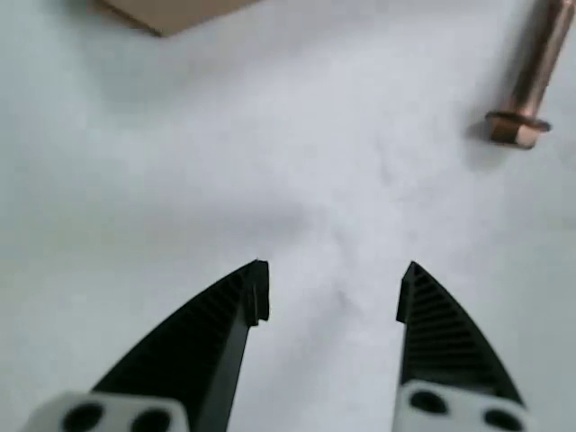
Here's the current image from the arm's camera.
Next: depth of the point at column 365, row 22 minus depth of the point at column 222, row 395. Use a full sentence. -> The front-to-back separation from the point at column 222, row 395 back to the point at column 365, row 22 is 0.061 m.
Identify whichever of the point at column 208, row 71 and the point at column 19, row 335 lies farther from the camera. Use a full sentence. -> Checking the point at column 208, row 71 against the point at column 19, row 335, the farther from the camera turns out to be the point at column 19, row 335.
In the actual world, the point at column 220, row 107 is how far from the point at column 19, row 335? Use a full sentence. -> The segment joining the point at column 220, row 107 and the point at column 19, row 335 has a length of 0.141 m.
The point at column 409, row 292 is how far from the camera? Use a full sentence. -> The estimated depth of the point at column 409, row 292 from the camera is 0.114 m.
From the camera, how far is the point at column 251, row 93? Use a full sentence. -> The point at column 251, row 93 lies at roughly 0.161 m from the camera.
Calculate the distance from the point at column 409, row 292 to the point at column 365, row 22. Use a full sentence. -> The vector from the point at column 409, row 292 to the point at column 365, row 22 has a length of 0.102 m.
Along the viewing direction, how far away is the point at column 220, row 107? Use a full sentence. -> The camera sees the point at column 220, row 107 at a depth of 0.163 m.
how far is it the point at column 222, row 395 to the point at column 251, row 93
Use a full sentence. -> distance from the point at column 222, row 395 to the point at column 251, row 93 is roughly 0.113 m
